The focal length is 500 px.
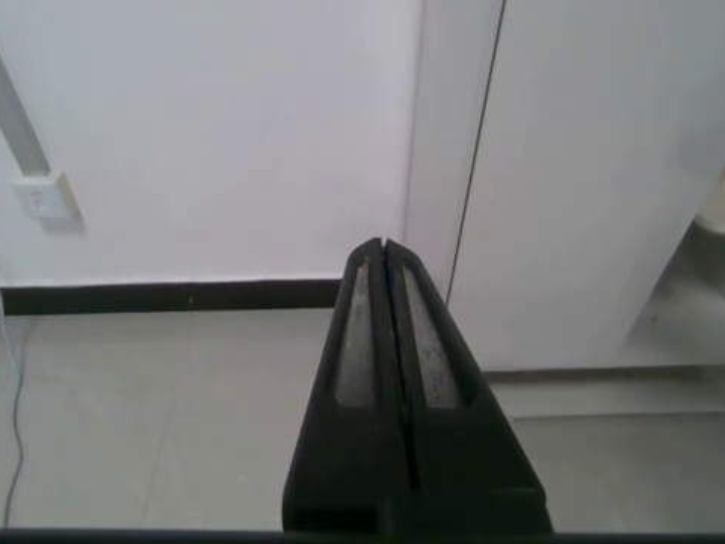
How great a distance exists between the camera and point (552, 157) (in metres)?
0.42

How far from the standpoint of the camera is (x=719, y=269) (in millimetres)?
724

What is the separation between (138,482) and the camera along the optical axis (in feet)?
2.08

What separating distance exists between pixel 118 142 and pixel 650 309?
773 millimetres

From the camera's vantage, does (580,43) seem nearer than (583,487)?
Yes

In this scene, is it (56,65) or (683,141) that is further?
(56,65)

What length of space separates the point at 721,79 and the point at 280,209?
1.715 feet

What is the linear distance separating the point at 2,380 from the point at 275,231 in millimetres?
482

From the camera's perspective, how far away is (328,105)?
627mm

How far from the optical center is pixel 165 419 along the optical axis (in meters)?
0.69

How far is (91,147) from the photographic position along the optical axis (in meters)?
0.64

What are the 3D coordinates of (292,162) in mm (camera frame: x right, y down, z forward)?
(-98, -151, 674)

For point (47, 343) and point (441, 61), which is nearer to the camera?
point (441, 61)

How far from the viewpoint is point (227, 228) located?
0.74m

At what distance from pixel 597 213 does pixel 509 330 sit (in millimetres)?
169

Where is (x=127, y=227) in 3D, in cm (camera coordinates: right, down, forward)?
(-35.3, -6.7, 71.9)

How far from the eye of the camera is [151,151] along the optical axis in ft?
2.12

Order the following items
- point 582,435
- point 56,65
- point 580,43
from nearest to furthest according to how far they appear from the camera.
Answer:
point 580,43
point 56,65
point 582,435

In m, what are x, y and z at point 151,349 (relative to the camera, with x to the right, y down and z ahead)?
(-0.340, 0.125, 0.773)

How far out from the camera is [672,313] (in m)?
0.71

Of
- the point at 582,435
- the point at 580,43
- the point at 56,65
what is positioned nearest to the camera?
the point at 580,43

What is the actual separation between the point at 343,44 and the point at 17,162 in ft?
1.48

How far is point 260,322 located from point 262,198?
0.734 feet
